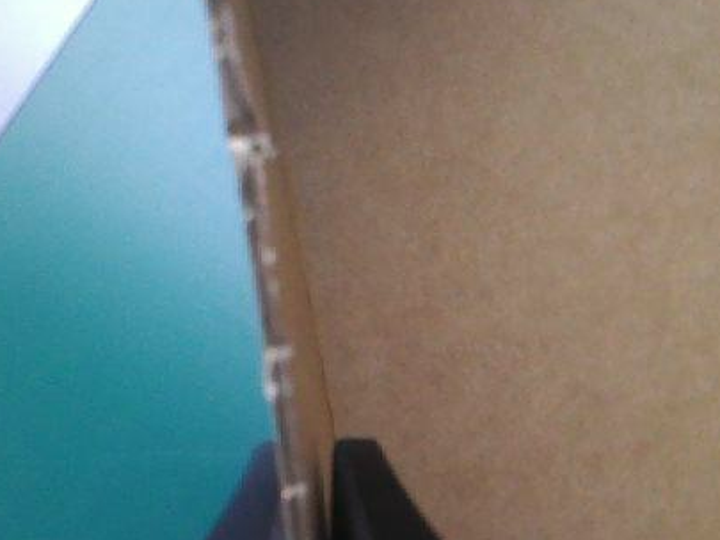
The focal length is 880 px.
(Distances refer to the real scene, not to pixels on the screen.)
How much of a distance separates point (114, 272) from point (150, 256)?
0.80 inches

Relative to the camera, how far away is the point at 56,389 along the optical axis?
412 mm

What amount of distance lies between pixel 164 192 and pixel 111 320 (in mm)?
67

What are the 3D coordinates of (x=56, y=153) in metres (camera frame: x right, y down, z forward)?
(-0.159, -0.061, 0.452)

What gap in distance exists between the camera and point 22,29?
123.2 cm

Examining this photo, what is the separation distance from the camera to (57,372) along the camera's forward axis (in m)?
0.41

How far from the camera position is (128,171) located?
43.1cm

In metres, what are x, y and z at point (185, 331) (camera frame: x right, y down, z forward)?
(-0.079, 0.028, 0.394)

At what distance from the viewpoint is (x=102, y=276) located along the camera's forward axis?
16.53 inches

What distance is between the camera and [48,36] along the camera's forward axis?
1.21 metres

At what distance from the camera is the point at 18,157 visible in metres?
0.46

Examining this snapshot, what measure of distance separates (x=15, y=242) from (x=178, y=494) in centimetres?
16.6

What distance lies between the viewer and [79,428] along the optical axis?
40.1 centimetres

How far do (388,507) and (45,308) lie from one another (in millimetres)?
367

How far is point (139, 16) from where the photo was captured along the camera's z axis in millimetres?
457

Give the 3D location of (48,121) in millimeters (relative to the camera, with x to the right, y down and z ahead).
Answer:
(-165, -79, 459)
